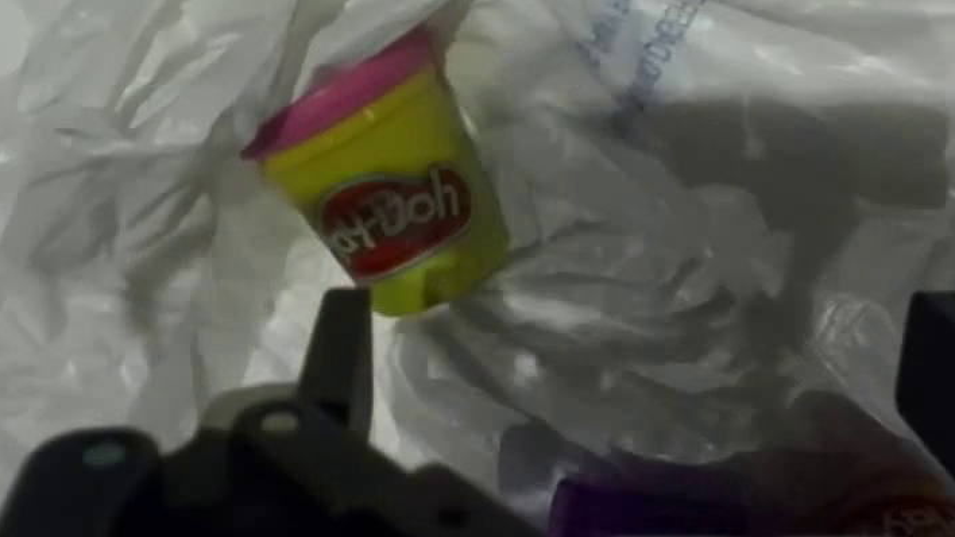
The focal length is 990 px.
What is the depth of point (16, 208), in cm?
21.7
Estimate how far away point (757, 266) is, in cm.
21.3
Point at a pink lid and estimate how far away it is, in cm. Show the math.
Position in the image: (356, 95)
Opposite edges: (243, 151), (432, 44)
Span in pixels = √((432 - 243)² + (151 - 44)²) = 217 px
Physical span ≈ 4.6 cm
Distance from the camera = focal length × physical span / span in pixels = 990 × 4.6 / 217 = 21.0 cm
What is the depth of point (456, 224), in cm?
21.8
